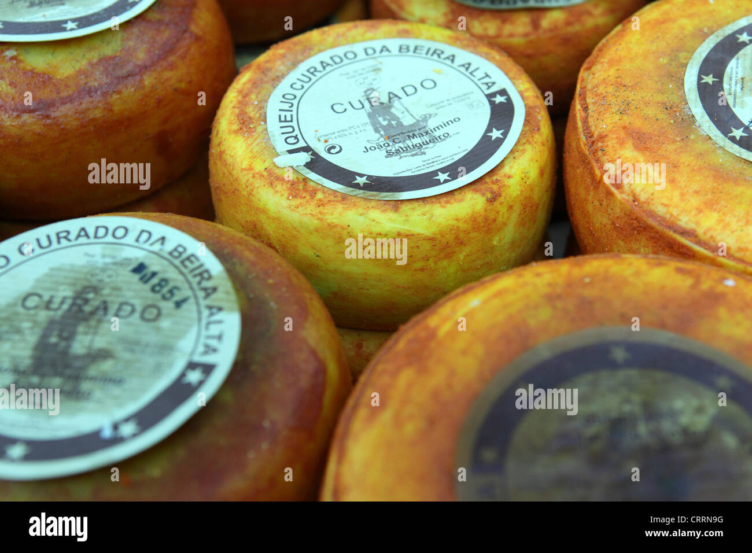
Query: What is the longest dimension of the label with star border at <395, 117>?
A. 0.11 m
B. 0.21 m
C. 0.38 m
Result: A
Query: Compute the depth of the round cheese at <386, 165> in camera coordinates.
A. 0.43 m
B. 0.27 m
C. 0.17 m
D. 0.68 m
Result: A
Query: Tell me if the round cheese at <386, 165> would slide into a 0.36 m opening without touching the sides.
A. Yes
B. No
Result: A
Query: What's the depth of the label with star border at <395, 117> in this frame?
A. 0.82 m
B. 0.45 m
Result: B
